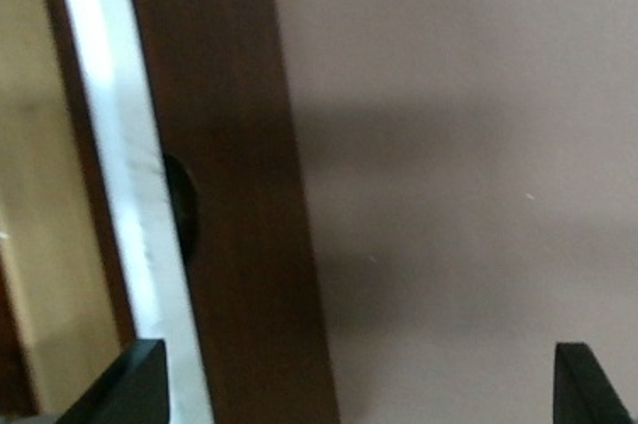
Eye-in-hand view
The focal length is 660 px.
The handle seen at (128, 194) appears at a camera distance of 0.15m.
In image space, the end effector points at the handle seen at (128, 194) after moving up.
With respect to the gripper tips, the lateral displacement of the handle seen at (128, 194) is 0.05m left.
